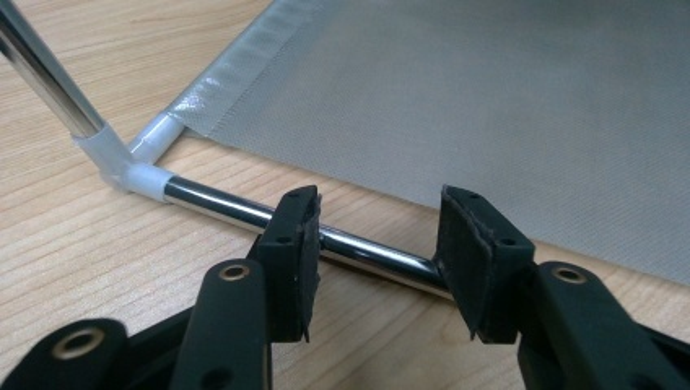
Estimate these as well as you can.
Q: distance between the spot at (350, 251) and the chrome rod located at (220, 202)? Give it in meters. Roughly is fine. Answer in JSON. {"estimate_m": 0.05}
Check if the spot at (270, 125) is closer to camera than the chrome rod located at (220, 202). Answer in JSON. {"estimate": false}
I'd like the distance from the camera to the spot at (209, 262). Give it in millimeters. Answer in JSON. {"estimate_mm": 117}
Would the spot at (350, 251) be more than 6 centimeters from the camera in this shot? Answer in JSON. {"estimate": true}
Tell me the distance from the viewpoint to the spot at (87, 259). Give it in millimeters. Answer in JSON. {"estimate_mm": 118}
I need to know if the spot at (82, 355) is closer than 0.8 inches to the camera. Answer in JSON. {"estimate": false}
